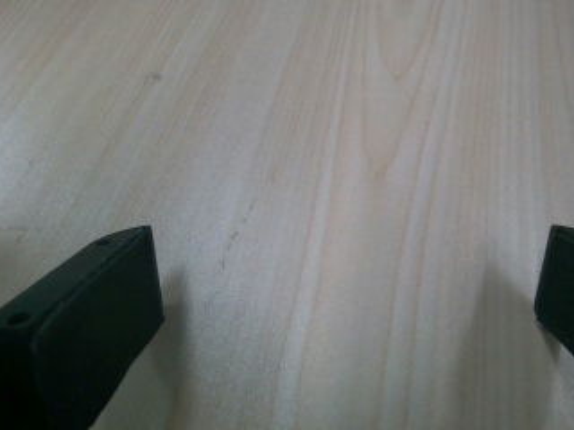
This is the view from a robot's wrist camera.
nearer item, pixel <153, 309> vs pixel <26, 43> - pixel <153, 309>
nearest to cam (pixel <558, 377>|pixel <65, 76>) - pixel <558, 377>
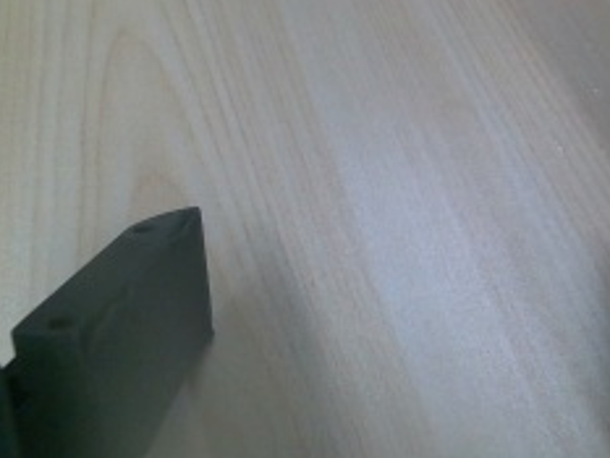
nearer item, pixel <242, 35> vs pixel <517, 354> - pixel <517, 354>
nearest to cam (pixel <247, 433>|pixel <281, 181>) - pixel <247, 433>
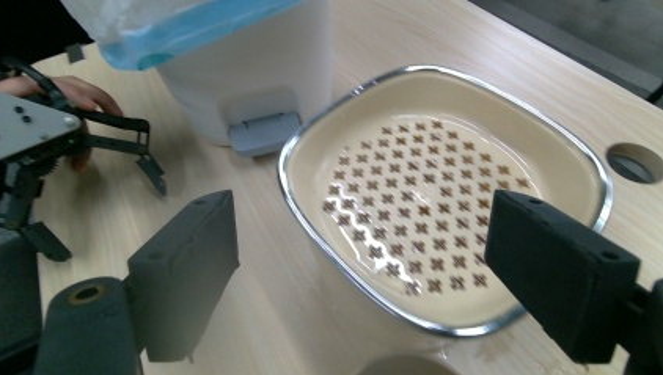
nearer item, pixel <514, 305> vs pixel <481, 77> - pixel <514, 305>
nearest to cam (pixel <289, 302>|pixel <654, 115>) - pixel <289, 302>
